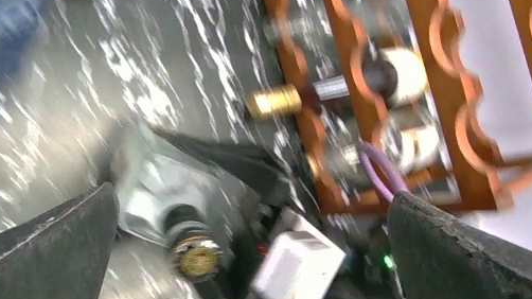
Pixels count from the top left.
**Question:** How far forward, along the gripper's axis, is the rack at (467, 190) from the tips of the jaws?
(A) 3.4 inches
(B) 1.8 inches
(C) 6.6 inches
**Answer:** (C) 6.6 inches

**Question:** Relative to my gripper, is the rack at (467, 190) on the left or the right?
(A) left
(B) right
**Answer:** (B) right

